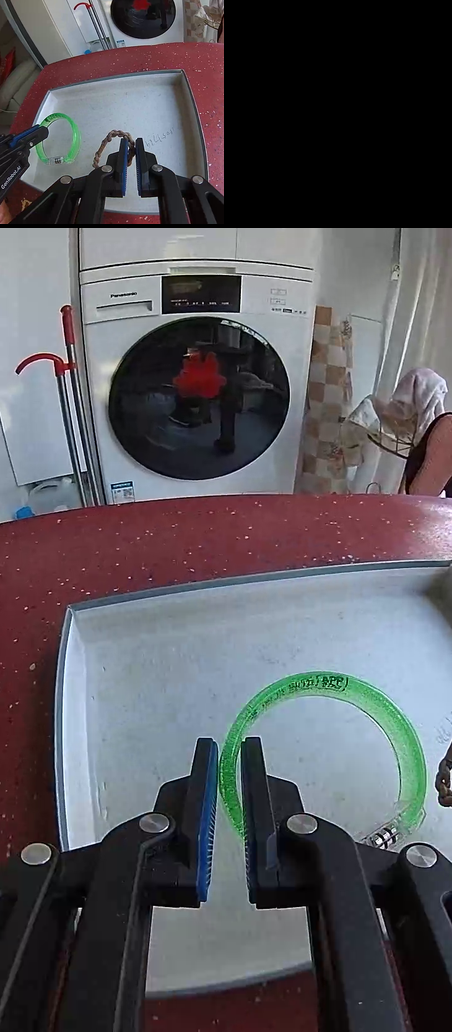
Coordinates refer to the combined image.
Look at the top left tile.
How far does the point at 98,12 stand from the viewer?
0.827 meters

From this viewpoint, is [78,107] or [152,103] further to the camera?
[78,107]

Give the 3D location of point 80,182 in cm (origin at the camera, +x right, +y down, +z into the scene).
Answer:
(-2.0, 4.1, 6.9)

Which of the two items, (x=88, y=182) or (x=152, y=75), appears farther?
(x=152, y=75)

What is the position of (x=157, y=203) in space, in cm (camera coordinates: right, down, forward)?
(5.2, 11.7, 13.2)

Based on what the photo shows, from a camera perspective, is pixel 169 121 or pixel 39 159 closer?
pixel 169 121

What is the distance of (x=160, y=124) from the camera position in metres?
0.190

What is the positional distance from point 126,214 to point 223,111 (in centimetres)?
21.8

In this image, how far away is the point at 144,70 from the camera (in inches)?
10.62

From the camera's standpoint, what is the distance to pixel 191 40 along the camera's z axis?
0.904m

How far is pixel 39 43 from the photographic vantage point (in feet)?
2.656

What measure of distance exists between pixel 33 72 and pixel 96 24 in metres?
0.662

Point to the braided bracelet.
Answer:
(110, 136)

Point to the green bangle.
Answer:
[75,134]

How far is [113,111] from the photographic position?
231 mm

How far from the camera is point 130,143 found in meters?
0.120

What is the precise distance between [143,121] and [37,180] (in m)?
0.231

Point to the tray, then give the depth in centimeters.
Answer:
[134, 100], 23.0 centimeters

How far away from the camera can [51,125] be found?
0.267 metres

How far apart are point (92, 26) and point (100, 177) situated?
1174 millimetres
